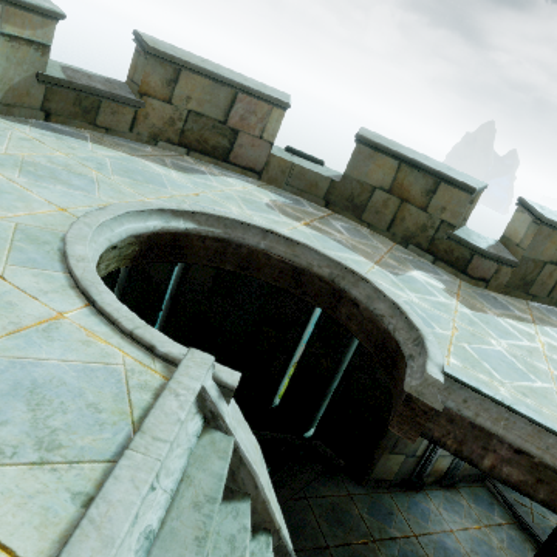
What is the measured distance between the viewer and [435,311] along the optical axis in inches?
235

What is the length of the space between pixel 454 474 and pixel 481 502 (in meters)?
0.85

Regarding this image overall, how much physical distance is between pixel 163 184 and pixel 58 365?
401 cm

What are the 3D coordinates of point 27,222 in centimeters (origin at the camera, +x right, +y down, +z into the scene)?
(-200, -47, 418)

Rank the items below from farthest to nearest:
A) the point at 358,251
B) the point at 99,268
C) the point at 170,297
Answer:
1. the point at 170,297
2. the point at 358,251
3. the point at 99,268

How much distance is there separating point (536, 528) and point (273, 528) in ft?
30.3

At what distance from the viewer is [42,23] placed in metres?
6.30

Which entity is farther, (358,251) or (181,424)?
(358,251)

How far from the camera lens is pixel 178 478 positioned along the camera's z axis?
254cm

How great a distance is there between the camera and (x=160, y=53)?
7347mm

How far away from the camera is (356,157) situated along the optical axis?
8.44m

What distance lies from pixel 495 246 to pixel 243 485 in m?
6.41

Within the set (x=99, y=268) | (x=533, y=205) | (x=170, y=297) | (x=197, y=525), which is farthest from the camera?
(x=170, y=297)

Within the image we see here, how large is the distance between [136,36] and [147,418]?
22.1 ft

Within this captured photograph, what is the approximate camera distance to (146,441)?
241 centimetres

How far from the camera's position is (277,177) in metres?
8.77

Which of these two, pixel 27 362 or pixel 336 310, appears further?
pixel 336 310

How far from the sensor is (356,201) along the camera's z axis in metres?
8.63

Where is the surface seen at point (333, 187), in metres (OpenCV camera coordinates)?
(1.02, -1.63, 8.71)

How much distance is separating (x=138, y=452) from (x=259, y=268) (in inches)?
165

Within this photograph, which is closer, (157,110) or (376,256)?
(376,256)

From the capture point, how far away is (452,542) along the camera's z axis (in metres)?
9.02

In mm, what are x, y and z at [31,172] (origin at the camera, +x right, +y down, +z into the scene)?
(-2434, -1075, 5170)
